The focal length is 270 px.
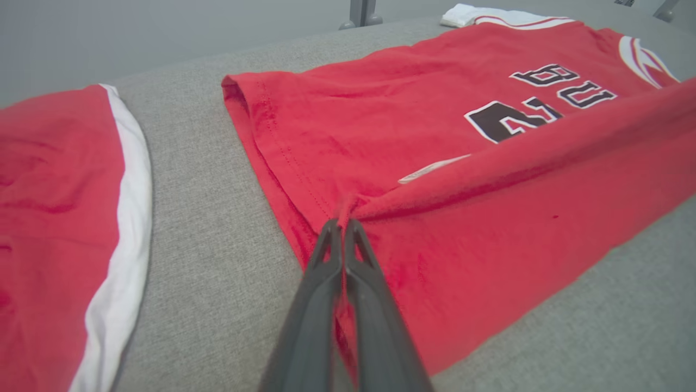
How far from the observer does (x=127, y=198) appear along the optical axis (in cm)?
13.6

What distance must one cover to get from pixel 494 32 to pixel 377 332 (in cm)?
30.6

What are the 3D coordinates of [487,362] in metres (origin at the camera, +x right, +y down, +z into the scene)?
(0.062, 0.069, 0.116)

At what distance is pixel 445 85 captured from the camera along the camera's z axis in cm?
20.7

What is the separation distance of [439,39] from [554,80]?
0.105m

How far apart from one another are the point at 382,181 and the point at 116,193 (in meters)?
0.143

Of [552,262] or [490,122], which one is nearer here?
[552,262]

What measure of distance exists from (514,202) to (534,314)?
62 millimetres

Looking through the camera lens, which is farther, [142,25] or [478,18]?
[142,25]

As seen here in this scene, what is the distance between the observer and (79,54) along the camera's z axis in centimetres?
37.7

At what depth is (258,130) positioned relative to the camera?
0.168 m

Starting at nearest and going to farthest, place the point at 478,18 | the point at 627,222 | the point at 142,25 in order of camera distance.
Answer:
the point at 627,222
the point at 478,18
the point at 142,25

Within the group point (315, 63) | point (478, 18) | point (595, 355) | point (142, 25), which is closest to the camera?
point (595, 355)

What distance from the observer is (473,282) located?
0.424ft

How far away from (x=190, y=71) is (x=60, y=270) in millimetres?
185

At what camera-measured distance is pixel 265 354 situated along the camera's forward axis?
0.110 meters

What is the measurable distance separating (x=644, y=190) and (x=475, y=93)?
13.0 cm

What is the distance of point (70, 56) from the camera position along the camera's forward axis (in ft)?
1.227

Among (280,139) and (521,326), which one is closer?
(521,326)

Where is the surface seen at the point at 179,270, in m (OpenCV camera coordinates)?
(-0.081, 0.030, 0.126)

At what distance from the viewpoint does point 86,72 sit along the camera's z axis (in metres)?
0.397

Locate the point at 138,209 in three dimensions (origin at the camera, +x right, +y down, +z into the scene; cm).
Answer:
(-10.9, 0.1, 13.5)

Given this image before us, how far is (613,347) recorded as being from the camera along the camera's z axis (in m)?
0.124
